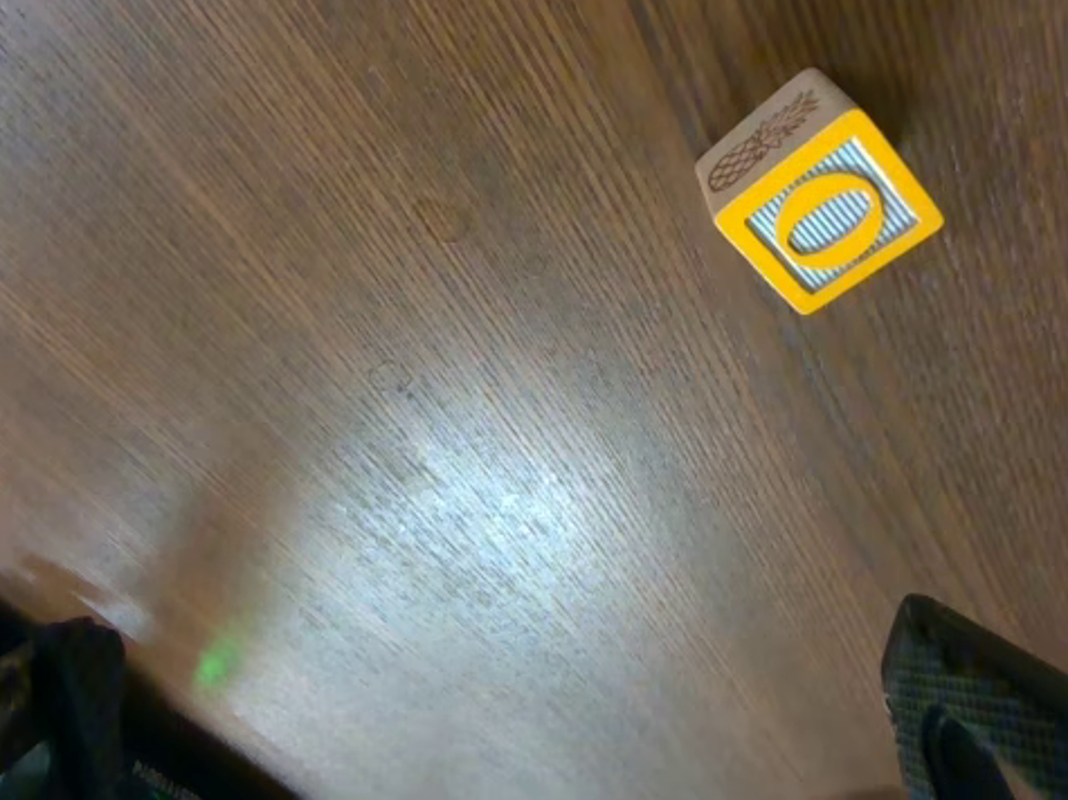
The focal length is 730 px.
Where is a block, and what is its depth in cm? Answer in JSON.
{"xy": [821, 205], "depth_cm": 13.3}
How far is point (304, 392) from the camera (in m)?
0.214
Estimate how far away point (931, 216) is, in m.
0.131
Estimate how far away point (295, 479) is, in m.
0.236
